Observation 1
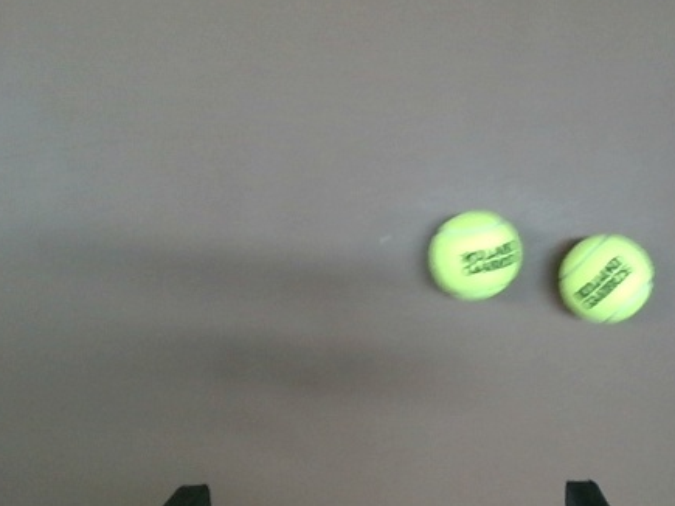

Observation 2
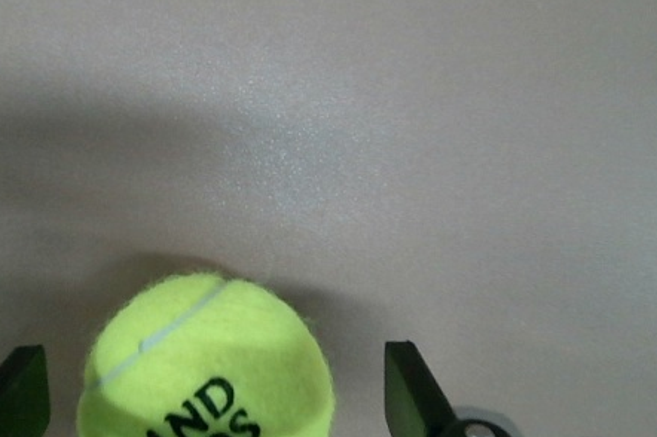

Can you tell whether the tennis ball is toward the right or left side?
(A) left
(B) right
(A)
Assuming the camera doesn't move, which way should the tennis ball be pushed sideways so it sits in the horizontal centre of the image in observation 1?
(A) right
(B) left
(B)
